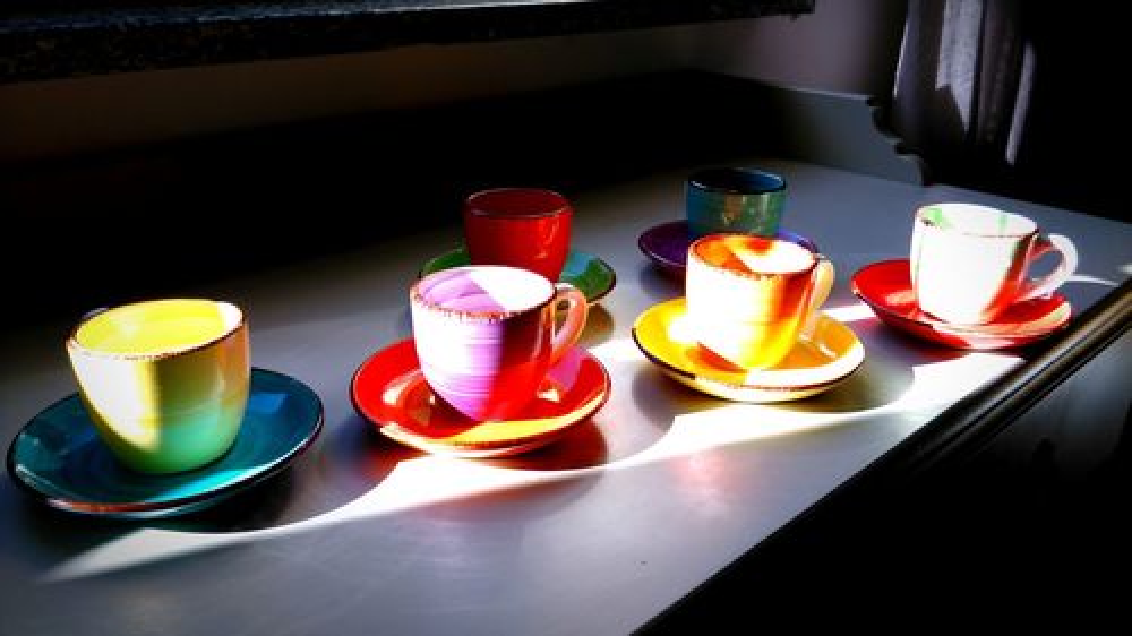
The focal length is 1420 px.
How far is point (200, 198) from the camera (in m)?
0.916
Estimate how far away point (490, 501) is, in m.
0.633
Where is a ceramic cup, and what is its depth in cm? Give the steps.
Location: (164, 381)
Edge pixels: (71, 333), (241, 422)
Apparent span = sqrt((241 - 71)^2 + (422 - 333)^2) = 192 px
True span: about 8.1 cm
Distance from the camera = focal length * true span / apparent span = 1420 * 8.1 / 192 = 59.9 cm
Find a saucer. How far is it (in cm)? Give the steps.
Location: (134, 494)
Edge pixels: (12, 478), (320, 431)
Apparent span = sqrt((320 - 12)^2 + (478 - 431)^2) = 312 px
True span: about 13.7 cm
Distance from the camera = focal length * true span / apparent span = 1420 * 13.7 / 312 = 62.4 cm
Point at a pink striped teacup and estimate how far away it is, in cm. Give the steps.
Location: (492, 336)
Edge pixels: (417, 354), (585, 311)
Apparent span = sqrt((585 - 417)^2 + (354 - 311)^2) = 173 px
True span: about 7.9 cm
Distance from the camera = focal length * true span / apparent span = 1420 * 7.9 / 173 = 64.8 cm
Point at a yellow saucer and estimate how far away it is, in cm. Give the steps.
Location: (739, 383)
Edge pixels: (637, 345), (854, 370)
Apparent span = sqrt((854 - 637)^2 + (370 - 345)^2) = 218 px
True span: about 11.4 cm
Distance from the camera = focal length * true span / apparent span = 1420 * 11.4 / 218 = 74.3 cm
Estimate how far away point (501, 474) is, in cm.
65.3
